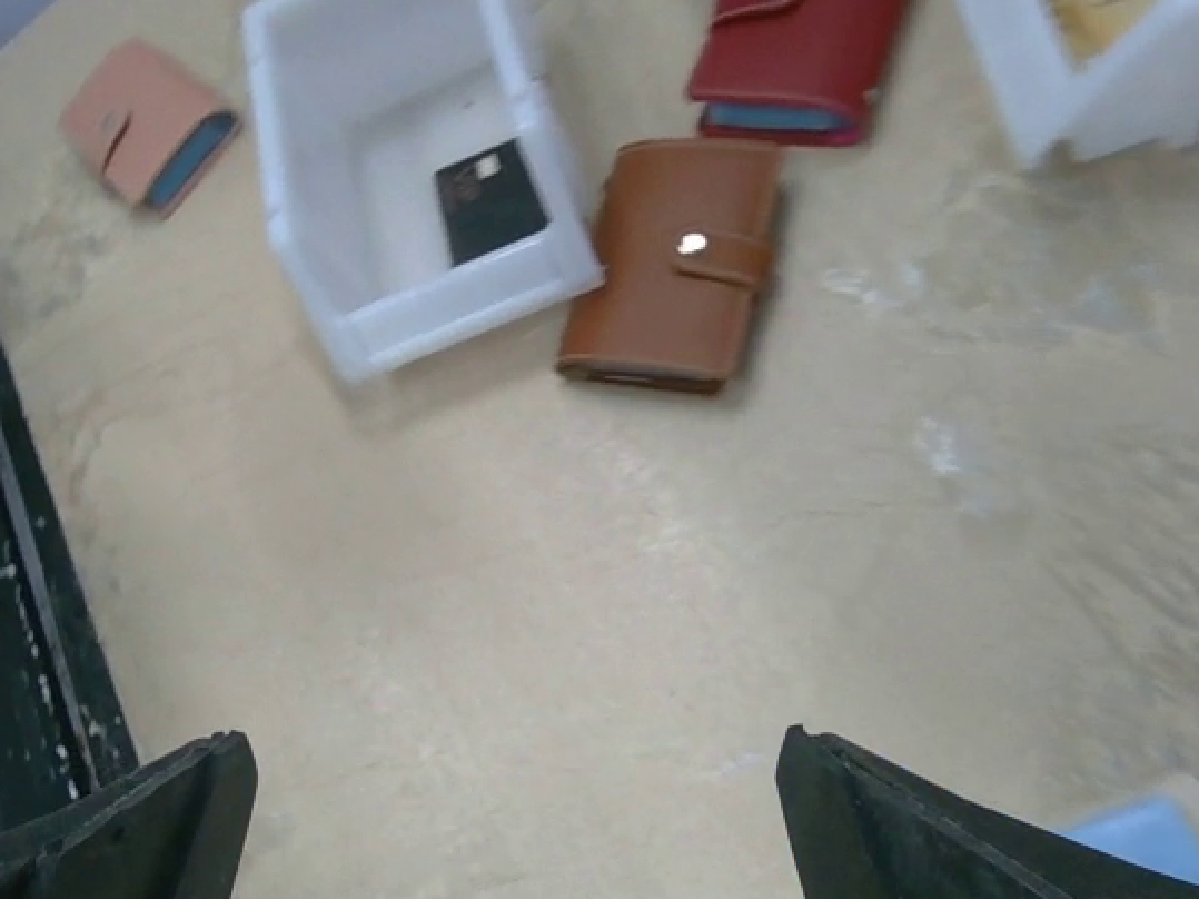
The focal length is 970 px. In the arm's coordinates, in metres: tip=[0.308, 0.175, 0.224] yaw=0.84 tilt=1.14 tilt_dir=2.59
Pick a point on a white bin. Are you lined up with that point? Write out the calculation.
White bin: at (397, 78)
Going straight down, the gripper lands at: (741, 779)
Gap right in the picture ≈ -0.149 m
Gap up in the picture ≈ 0.345 m
Picture right, in the arm's axes = (cos(yaw), sin(yaw)) = (cos(0.84), sin(0.84)) = (0.667, 0.745)
Picture up, in the arm's axes = (-sin(yaw), cos(yaw)) = (-0.745, 0.667)
Move = gap right × picture right + gap up × picture up = -0.149 × (0.667, 0.745) + 0.345 × (-0.745, 0.667) = (-0.356, 0.119) m
Goal = tip + move = (0.308, 0.175) + (-0.356, 0.119) = (-0.048, 0.294) m
Length of the move = √((-0.356)² + 0.119²) = 0.375 m
Lined up (within 0.02 m)? 0.375 ≥ 0.02, so no
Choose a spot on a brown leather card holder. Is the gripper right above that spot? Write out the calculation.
Brown leather card holder: at (690, 190)
Going straight down, the gripper lands at: (741, 779)
Gap right in the picture ≈ -0.004 m
Gap up in the picture ≈ 0.233 m
Picture right, in the arm's axes = (cos(yaw), sin(yaw)) = (cos(0.84), sin(0.84)) = (0.667, 0.745)
Picture up, in the arm's axes = (-sin(yaw), cos(yaw)) = (-0.745, 0.667)
Move = gap right × picture right + gap up × picture up = -0.004 × (0.667, 0.745) + 0.233 × (-0.745, 0.667) = (-0.176, 0.152) m
Goal = tip + move = (0.308, 0.175) + (-0.176, 0.152) = (0.132, 0.327) m
Length of the move = √((-0.176)² + 0.152²) = 0.233 m
Lined up (within 0.02 m)? 0.233 ≥ 0.02, so no
